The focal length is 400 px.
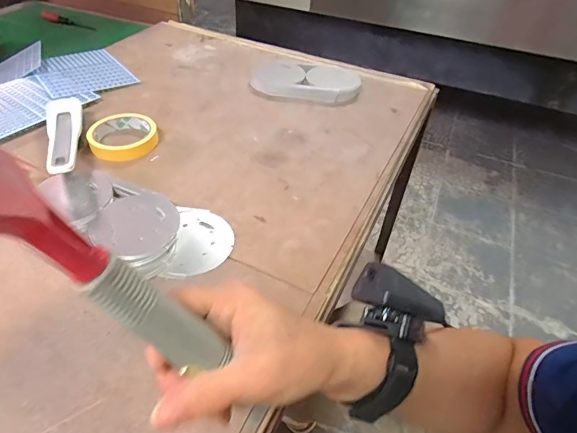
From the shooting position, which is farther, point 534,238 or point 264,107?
point 534,238

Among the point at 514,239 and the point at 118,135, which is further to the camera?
the point at 514,239

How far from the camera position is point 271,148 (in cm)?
58.1

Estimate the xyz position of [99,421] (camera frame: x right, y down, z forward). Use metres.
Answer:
(-0.146, 0.158, 0.297)

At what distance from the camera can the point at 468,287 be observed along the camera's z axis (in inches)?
54.11

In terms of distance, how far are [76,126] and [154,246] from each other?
255 mm

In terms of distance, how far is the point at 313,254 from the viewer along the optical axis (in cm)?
43.5

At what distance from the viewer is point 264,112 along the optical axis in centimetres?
65.5

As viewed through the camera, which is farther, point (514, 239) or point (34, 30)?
point (514, 239)

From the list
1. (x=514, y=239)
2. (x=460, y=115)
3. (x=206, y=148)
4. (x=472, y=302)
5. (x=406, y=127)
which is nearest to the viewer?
(x=206, y=148)

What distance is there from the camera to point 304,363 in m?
0.222

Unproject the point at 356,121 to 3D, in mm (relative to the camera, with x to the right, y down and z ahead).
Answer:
(108, -154, 649)

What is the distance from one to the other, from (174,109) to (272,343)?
0.522 meters

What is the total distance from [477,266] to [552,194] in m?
0.549

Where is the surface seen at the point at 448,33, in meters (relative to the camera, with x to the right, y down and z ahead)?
(0.596, -0.686, 1.525)

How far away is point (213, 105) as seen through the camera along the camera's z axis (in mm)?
668

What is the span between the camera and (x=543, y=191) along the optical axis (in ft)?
5.554

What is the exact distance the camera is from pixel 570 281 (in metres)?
1.377

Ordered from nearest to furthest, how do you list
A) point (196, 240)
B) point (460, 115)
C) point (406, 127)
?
point (196, 240) < point (406, 127) < point (460, 115)

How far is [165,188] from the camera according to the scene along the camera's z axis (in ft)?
1.677

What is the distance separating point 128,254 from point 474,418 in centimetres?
34.7

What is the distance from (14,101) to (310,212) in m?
0.516

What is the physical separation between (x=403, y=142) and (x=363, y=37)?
1.327 meters
